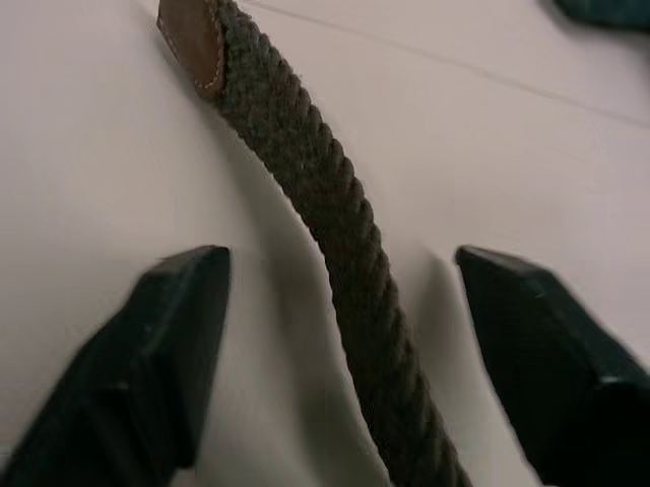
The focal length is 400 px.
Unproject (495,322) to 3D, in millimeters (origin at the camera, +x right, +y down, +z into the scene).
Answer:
(35, 16, 80)

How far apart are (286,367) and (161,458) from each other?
3.6 cm

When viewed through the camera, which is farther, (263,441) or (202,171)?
(202,171)

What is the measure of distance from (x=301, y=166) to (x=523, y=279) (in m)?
0.05

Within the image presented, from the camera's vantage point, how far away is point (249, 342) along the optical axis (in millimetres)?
94

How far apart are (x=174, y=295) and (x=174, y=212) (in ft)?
0.16

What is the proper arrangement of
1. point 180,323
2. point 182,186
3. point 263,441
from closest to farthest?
point 180,323, point 263,441, point 182,186

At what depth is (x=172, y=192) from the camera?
110mm

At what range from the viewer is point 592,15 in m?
0.16

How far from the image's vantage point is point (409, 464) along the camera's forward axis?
65mm

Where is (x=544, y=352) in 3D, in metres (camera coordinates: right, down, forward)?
(0.036, 0.018, 0.064)

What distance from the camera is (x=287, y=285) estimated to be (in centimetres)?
10.2

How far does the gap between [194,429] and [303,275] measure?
0.05 metres

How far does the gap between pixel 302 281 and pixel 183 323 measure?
0.04 m

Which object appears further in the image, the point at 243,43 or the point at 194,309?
the point at 243,43

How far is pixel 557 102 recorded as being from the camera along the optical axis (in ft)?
0.46

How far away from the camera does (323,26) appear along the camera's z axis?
0.14 metres

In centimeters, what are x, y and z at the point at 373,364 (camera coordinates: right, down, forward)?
(0.9, 2.2, 7.3)

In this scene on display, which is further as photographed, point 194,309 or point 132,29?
point 132,29

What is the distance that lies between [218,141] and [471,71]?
92 mm

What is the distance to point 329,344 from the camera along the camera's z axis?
9.7cm

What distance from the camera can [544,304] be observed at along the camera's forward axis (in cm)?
6.5

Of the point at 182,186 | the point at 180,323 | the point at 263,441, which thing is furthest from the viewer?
the point at 182,186
